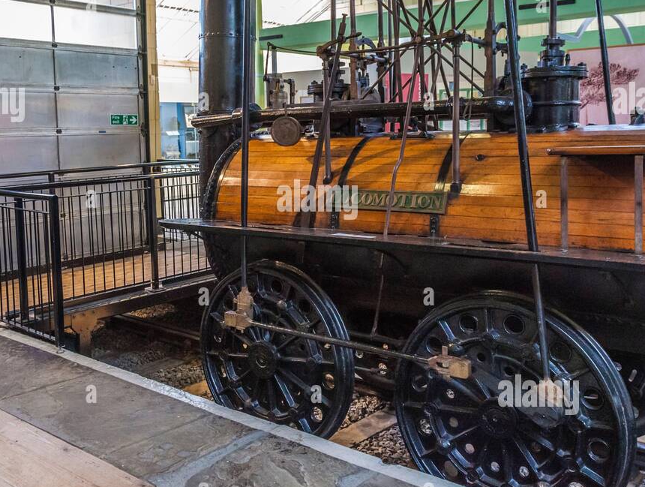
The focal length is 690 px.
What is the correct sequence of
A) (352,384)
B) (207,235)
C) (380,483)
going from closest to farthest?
(380,483) < (352,384) < (207,235)

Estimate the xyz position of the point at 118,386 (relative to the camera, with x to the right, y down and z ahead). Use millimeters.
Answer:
(-1254, 874, 4241)

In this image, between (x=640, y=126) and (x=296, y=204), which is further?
(x=296, y=204)

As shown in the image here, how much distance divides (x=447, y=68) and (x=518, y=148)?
1274 centimetres

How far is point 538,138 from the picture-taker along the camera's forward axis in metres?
3.59

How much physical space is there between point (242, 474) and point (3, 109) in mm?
6888

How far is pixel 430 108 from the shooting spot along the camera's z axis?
3837 mm

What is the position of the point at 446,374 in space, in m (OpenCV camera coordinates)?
(0.60, 0.64, 3.38)

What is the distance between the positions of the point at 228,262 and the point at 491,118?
6.64 ft

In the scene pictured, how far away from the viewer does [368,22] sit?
1115 cm

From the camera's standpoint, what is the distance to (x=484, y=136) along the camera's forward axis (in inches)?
147

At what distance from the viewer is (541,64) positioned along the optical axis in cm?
405

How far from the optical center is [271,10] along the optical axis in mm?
19747

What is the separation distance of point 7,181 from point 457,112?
6735 mm

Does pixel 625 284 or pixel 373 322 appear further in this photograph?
pixel 373 322

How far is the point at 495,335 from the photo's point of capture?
3347mm

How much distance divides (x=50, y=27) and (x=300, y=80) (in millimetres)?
9825

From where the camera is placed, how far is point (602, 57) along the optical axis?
437 cm

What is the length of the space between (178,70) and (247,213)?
18671 millimetres

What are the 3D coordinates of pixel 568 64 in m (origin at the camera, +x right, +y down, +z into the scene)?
(1.46, -1.06, 4.10)

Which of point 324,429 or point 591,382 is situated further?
point 324,429

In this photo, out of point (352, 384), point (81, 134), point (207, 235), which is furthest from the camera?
point (81, 134)

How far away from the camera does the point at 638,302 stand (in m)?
3.14
